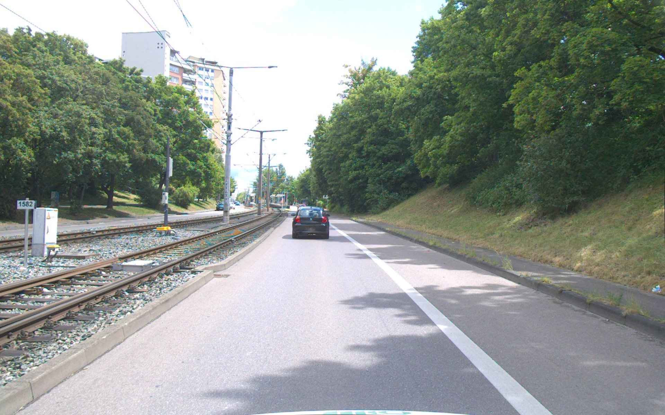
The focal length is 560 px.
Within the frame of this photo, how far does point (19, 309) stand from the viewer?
26.1 ft

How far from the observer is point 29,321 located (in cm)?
648

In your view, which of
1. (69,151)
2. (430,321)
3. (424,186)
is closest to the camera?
(430,321)

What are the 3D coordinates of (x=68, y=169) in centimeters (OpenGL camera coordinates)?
(-1588, 193, -3294)

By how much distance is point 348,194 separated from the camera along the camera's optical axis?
76.4 metres

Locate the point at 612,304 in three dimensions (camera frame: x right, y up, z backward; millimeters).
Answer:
(3982, -1388, -8120)

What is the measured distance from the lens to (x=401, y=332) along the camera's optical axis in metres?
6.94

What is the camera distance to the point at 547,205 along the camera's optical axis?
19.4 metres

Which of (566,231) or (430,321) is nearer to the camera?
(430,321)

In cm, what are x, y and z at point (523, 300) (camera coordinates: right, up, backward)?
(309, -153, -932)

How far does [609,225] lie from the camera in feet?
48.5

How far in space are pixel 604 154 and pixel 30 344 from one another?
1974 cm

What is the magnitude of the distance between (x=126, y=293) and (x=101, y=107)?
32.4 m

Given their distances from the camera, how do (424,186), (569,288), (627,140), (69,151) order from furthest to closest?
(424,186) → (69,151) → (627,140) → (569,288)

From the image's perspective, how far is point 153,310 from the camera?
741cm

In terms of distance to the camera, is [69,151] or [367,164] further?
[367,164]

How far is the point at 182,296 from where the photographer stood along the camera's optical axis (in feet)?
28.9

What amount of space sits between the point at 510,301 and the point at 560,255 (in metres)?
5.59

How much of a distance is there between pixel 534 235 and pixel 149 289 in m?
12.2

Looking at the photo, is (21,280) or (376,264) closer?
(21,280)

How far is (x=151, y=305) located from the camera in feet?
25.0

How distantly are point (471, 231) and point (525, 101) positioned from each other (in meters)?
6.06

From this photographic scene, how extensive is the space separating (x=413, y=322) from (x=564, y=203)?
13.2 meters
